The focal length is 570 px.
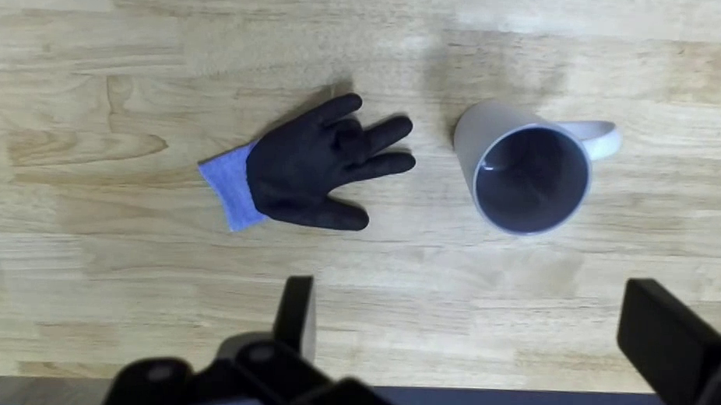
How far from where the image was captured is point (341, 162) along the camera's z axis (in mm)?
511

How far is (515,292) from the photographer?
582 mm

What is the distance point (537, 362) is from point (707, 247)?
0.675 ft

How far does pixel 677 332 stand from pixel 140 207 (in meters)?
0.502

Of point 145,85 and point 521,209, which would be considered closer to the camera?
point 521,209

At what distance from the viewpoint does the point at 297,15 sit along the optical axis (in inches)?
19.04

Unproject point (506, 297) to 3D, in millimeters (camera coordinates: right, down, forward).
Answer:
(151, 98, 584)

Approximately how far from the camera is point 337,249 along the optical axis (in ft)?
1.843

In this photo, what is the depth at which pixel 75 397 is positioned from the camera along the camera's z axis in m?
1.512

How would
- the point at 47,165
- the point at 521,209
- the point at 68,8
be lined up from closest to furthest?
the point at 521,209 < the point at 68,8 < the point at 47,165

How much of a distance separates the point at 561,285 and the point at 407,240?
168 millimetres

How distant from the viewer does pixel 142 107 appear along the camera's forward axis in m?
0.510

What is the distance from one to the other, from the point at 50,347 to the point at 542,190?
0.521 metres

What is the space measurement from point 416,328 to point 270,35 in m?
0.324

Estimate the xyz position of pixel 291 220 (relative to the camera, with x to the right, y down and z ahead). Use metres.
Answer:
(-0.064, 0.017, 0.529)

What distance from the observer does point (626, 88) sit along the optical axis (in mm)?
508

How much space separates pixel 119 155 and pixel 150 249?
97 millimetres

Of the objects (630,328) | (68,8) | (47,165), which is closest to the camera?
(630,328)

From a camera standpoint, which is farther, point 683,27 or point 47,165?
point 47,165

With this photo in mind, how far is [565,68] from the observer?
0.501 meters

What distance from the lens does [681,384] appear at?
0.422 feet

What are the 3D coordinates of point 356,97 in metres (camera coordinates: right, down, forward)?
(-0.003, -0.088, 0.482)

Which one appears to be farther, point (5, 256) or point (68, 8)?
point (5, 256)
